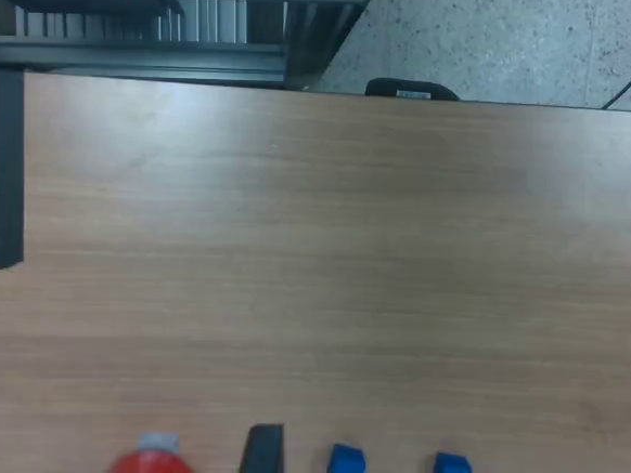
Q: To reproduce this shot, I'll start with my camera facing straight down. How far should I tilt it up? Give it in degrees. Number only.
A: 8
